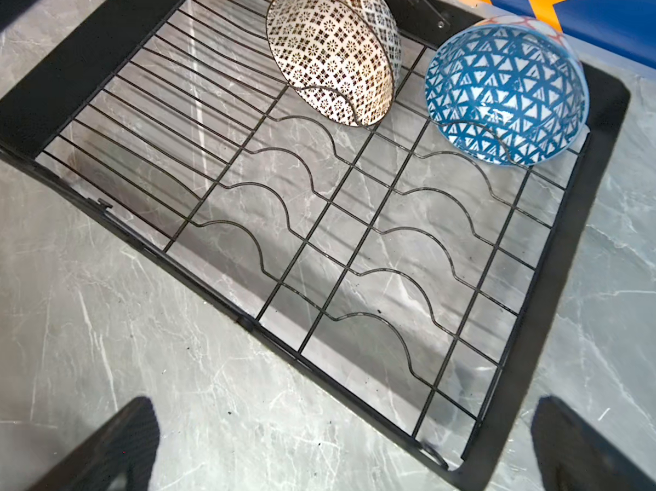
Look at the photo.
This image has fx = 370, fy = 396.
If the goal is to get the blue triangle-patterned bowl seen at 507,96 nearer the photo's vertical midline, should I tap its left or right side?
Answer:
Right
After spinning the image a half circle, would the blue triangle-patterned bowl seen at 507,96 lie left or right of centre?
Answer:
Left
